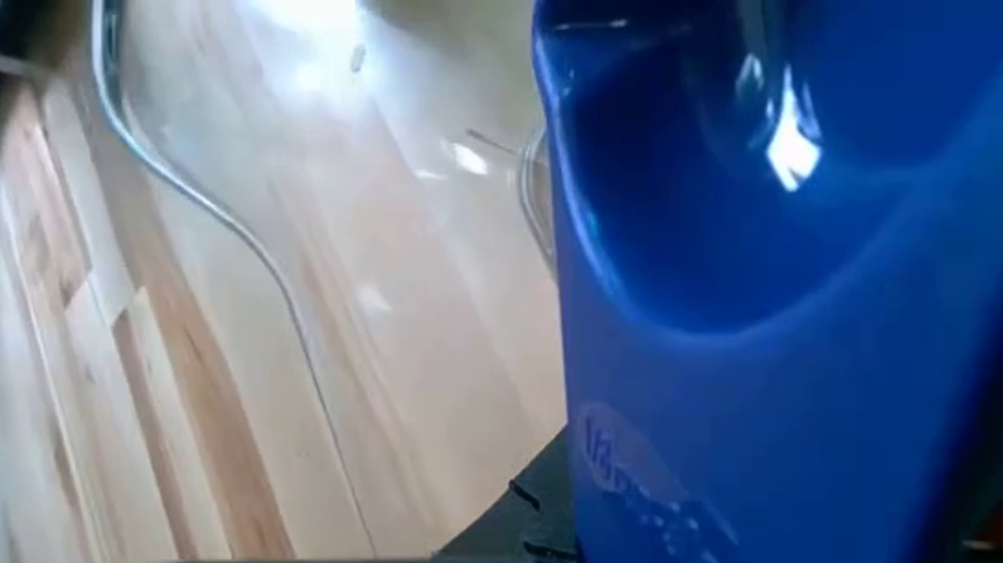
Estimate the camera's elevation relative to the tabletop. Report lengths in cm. 15.5 cm
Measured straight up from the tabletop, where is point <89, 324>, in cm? 0.0 cm
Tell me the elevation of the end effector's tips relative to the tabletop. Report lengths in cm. 5.5 cm
